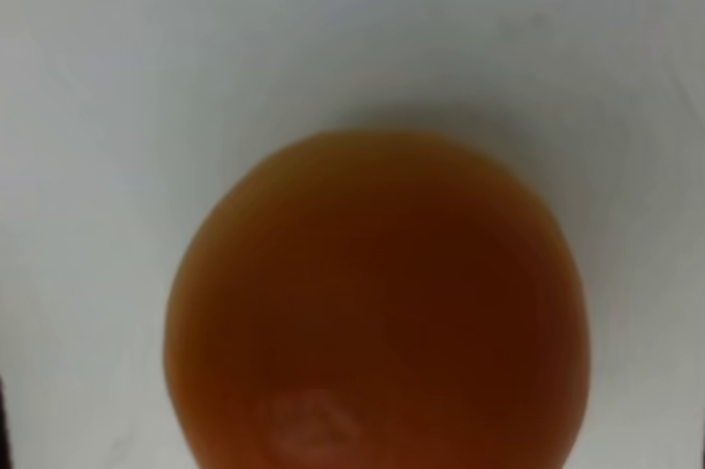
How far must the fingertips go to be at the peach at column 376, row 333 (cm)?

2.2

